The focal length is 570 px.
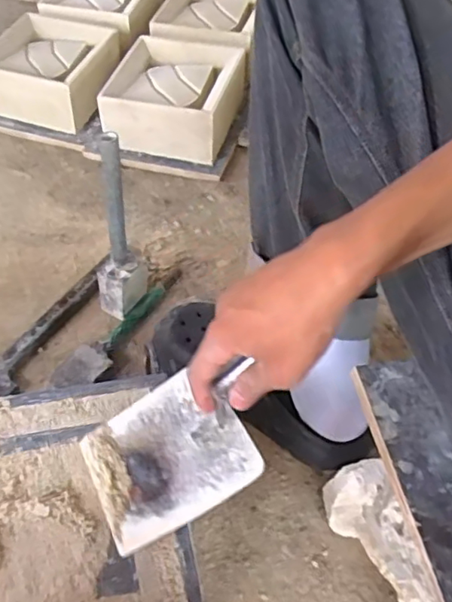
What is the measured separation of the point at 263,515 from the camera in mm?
639

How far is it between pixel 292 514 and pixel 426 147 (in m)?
0.408

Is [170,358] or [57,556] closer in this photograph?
[57,556]

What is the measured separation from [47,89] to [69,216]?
9.19 inches

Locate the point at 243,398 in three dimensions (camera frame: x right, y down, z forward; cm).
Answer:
(0.9, 6.7, 41.0)

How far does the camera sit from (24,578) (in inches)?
17.51

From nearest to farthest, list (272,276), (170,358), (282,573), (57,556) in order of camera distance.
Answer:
(272,276)
(57,556)
(282,573)
(170,358)

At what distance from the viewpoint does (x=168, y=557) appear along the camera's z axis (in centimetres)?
46.7

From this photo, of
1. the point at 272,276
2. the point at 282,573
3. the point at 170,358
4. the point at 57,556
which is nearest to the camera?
the point at 272,276

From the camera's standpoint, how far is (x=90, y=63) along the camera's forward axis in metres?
0.993

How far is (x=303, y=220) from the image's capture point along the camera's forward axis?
0.544 m

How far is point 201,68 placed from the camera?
0.997 metres

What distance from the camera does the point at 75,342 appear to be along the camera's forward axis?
0.739m

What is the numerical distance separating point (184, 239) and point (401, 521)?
0.505 meters

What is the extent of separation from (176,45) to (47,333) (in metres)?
0.594

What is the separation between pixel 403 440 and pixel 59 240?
57.6cm

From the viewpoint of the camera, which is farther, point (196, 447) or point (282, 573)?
point (282, 573)

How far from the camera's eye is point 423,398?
533 millimetres

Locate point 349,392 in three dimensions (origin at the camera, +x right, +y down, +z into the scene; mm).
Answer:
(122, 92, 623)

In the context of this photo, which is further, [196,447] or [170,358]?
[170,358]

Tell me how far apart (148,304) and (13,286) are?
0.683 feet

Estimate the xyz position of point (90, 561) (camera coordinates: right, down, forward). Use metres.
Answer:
(-0.110, 0.206, 0.456)

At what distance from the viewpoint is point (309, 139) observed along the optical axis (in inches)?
20.05
